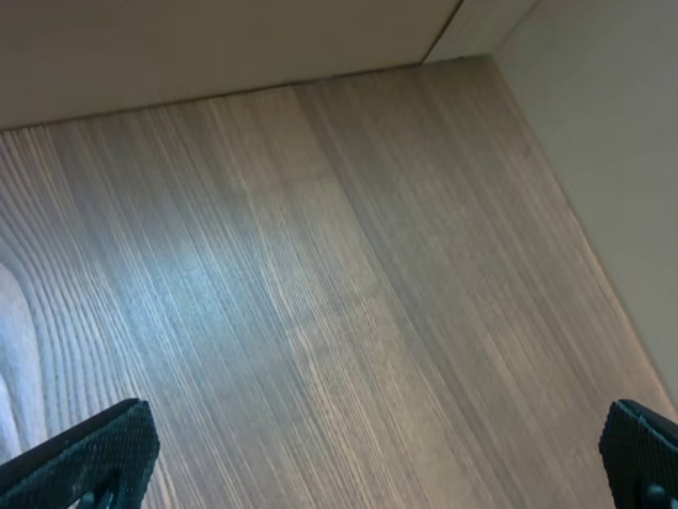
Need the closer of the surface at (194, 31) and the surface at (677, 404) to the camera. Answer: The surface at (194, 31) is closest.
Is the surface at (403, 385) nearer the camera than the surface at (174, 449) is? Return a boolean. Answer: False
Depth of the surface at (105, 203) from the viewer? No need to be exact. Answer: Approximately 0.41 meters.
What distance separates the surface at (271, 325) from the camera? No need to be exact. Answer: About 0.42 meters.
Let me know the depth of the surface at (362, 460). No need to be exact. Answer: Depth: 0.40 meters.
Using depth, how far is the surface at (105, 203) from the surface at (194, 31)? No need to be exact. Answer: Close to 0.16 meters.
